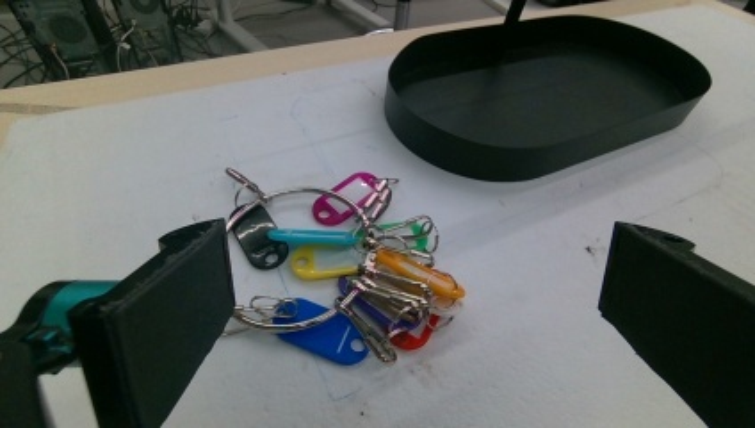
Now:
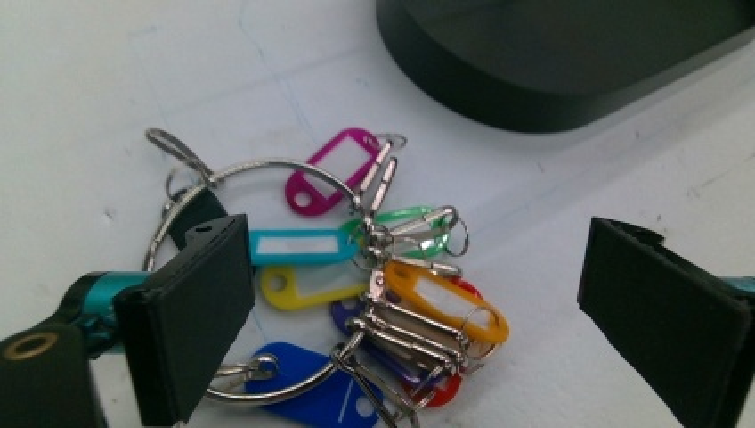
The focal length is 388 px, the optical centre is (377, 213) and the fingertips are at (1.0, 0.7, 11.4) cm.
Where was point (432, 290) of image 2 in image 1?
[409, 265]
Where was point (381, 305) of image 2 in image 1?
[371, 273]
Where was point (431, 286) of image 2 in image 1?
[409, 263]
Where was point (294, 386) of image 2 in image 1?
[305, 321]
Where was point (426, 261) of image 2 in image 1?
[408, 252]
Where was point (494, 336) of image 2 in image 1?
[453, 293]
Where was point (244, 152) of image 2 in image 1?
[287, 185]
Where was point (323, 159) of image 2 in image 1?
[340, 190]
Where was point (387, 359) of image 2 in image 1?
[375, 312]
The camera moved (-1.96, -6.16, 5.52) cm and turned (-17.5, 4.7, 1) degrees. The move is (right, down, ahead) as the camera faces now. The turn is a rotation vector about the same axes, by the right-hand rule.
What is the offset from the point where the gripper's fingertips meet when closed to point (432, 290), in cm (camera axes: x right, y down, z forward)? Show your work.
Match in image 1: (409, 265)
Lens distortion: small
Without the rotation = (409, 265) rotated by (17.5, -4.7, -1) degrees = (377, 145)
Parallax in y = 145 − 290 = -145 px
Pixels from centre = 145 − 213 = -68 px
Depth = (focal length × move down − pixels from centre × move ahead) ÷ parallax = (388 × (-6.16) − (-68) × 5.52) ÷ (-145) = (-2390.08 − (-375.36)) ÷ (-145) = -2014.72 ÷ (-145) = 13.9 cm
Right of the camera = (x − centre x) × depth ÷ focal length = (432 − 377) × 13.9 ÷ 388 = 2.0 cm
Down from the camera = (y − centre y) × depth ÷ focal length = (290 − 213) × 13.9 ÷ 388 = 2.8 cm
Offset = (right, down, depth) − fingertips = (2.0, 2.8, 13.9) − (1.0, 0.7, 11.4) = (1.0, 2.1, 2.5) cm
Between the fingers? no
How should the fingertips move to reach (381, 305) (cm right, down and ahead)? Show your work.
Match in image 1: (371, 273)
Lens distortion: small
Without the rotation = (371, 273) rotated by (17.5, -4.7, -1) degrees = (339, 154)
Parallax in y = 154 − 305 = -151 px
Pixels from centre = 154 − 213 = -59 px
Depth = (focal length × move down − pixels from centre × move ahead) ÷ parallax = (388 × (-6.16) − (-59) × 5.52) ÷ (-151) = (-2390.08 − (-325.68)) ÷ (-151) = -2064.4 ÷ (-151) = 13.7 cm
Right of the camera = (x − centre x) × depth ÷ focal length = (381 − 377) × 13.7 ÷ 388 = 0.1 cm
Down from the camera = (y − centre y) × depth ÷ focal length = (305 − 213) × 13.7 ÷ 388 = 3.2 cm
Offset = (right, down, depth) − fingertips = (0.1, 3.2, 13.7) − (1.0, 0.7, 11.4) = (-0.9, 2.5, 2.3) cm
Between the fingers? no
